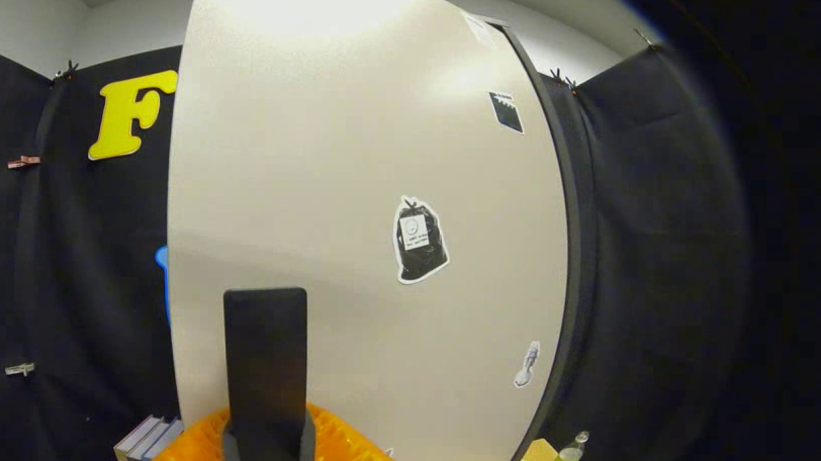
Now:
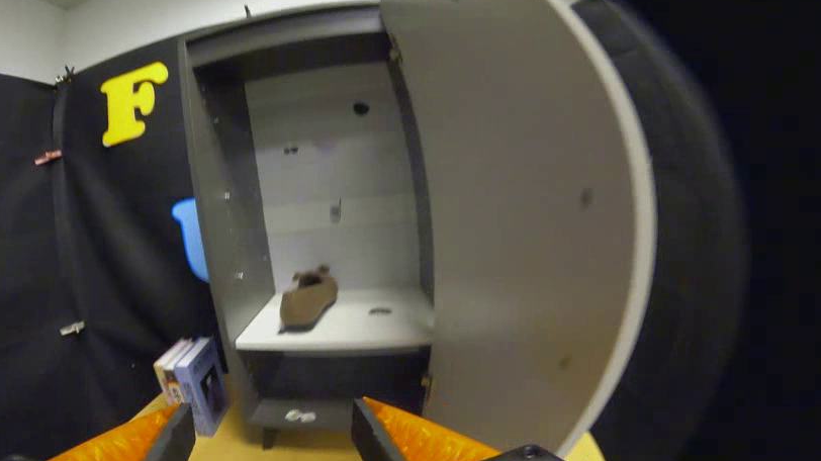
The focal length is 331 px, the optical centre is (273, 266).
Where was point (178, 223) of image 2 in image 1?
[161, 270]
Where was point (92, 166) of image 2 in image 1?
[71, 181]
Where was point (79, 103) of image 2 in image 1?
[72, 106]
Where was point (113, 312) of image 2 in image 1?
[69, 358]
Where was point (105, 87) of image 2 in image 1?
[106, 90]
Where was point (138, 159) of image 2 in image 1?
[125, 180]
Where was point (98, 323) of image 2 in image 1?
[50, 367]
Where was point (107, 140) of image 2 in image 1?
[94, 152]
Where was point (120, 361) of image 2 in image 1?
[74, 412]
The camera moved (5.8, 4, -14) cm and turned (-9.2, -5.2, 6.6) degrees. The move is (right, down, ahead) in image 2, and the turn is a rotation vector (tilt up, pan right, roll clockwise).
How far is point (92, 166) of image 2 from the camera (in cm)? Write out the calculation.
In image 1: (71, 181)
Lens distortion: too large to triangulate
Estimated depth ≈ 94.4 cm
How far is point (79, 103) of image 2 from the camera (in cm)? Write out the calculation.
In image 1: (72, 106)
Lens distortion: too large to triangulate
Estimated depth ≈ 91.6 cm
